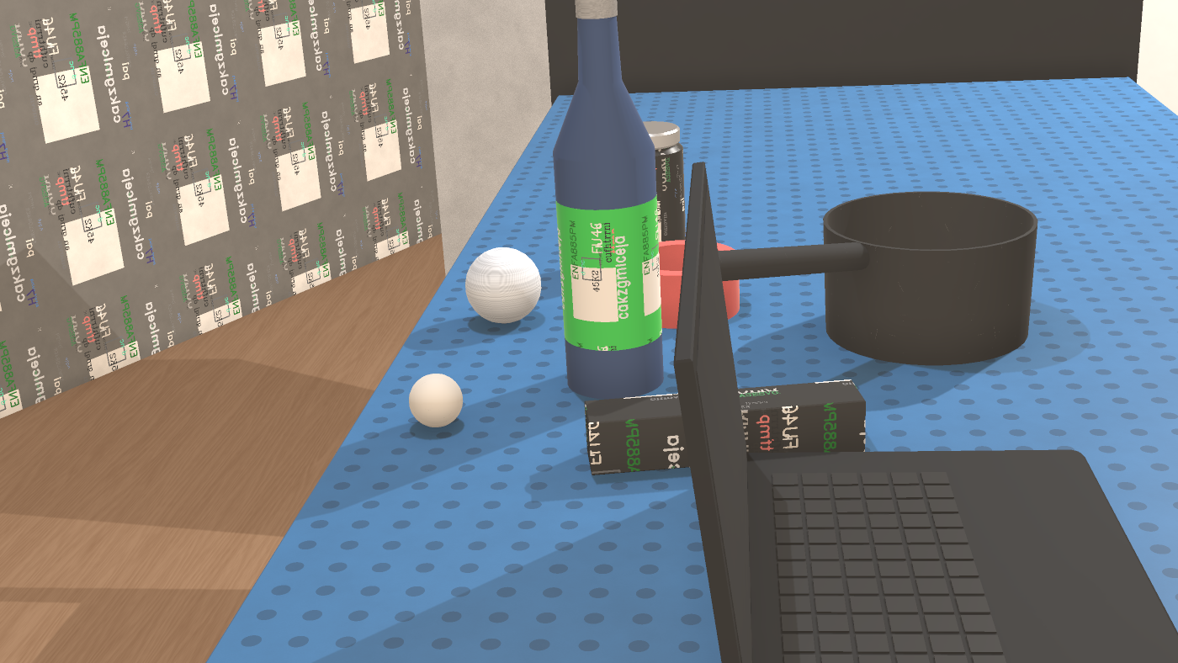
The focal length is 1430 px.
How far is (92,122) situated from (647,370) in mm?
2869

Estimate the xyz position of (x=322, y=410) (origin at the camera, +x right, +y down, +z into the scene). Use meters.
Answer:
(-0.641, 0.189, 3.452)

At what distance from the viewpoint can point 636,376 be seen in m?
1.093

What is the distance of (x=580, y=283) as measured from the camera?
1.071 meters

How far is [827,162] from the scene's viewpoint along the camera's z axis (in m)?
1.734

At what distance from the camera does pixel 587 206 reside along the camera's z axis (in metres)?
1.045

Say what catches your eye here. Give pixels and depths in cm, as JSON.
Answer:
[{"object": "ball", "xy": [436, 400], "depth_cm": 104.2}, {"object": "laptop", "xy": [895, 533], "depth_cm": 85.3}]

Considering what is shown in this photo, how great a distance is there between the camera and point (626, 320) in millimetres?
1075

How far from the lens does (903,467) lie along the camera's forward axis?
936 millimetres

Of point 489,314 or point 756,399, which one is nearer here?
point 756,399

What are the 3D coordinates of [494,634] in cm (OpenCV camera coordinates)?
(-5.3, 16.9, 79.7)

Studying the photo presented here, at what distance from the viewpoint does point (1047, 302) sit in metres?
1.243

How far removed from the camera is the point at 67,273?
3.608 m

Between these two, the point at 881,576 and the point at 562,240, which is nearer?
the point at 881,576

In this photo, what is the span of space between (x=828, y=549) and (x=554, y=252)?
67.2 centimetres

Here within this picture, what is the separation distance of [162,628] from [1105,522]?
2061 mm

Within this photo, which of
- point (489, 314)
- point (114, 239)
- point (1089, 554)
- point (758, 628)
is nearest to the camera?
point (758, 628)

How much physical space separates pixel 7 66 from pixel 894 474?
9.839 ft
